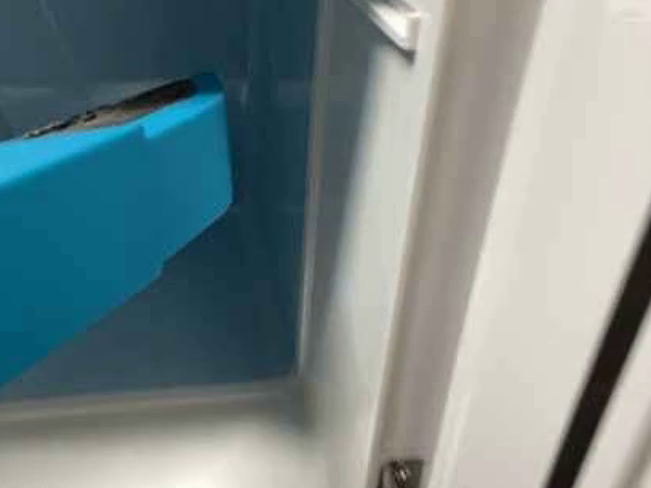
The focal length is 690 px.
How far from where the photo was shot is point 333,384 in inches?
8.57

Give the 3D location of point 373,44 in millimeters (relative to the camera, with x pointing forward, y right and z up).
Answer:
(156, 11, 45)

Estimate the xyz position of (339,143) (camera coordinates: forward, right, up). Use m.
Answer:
(0.191, 0.004, 0.028)

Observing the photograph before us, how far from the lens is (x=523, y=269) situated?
5.23 inches

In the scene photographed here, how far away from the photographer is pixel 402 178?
0.475 feet

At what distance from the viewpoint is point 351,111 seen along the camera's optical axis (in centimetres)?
17.8

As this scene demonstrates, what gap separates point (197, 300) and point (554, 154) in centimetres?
21.1

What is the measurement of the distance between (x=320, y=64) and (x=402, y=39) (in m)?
0.074

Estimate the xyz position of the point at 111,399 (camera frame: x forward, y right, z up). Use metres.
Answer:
(0.254, -0.079, -0.057)

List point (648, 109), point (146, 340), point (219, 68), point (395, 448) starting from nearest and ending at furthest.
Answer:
point (648, 109)
point (395, 448)
point (146, 340)
point (219, 68)

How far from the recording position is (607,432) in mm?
126

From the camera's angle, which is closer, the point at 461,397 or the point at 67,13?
the point at 461,397

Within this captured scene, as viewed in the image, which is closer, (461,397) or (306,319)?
(461,397)

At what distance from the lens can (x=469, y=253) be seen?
145 millimetres

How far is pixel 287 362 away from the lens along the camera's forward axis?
10.68 inches

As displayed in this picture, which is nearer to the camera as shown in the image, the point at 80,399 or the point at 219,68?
the point at 80,399

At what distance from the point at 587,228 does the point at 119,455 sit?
7.06 inches

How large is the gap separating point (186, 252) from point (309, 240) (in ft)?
0.397

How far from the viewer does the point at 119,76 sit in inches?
12.45

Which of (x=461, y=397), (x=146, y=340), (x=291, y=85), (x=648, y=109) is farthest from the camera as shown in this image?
(x=146, y=340)

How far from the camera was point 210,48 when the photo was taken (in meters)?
0.319
